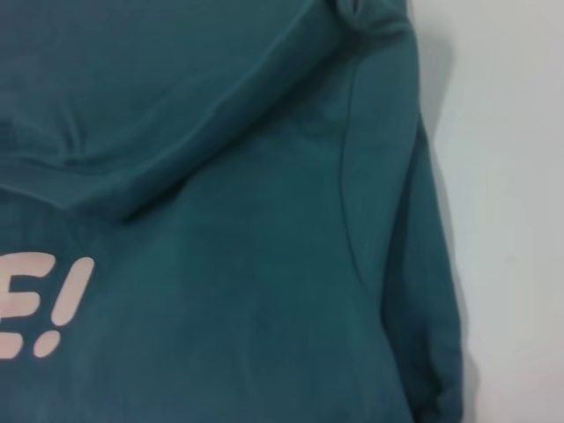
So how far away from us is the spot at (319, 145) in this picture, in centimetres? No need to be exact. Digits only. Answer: 27
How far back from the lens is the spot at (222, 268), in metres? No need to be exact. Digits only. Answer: 0.24
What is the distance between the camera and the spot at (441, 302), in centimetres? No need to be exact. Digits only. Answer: 22
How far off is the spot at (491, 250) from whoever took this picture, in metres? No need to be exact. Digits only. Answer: 0.23
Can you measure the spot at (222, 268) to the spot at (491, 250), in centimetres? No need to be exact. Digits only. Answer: 12
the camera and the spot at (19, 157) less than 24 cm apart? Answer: no
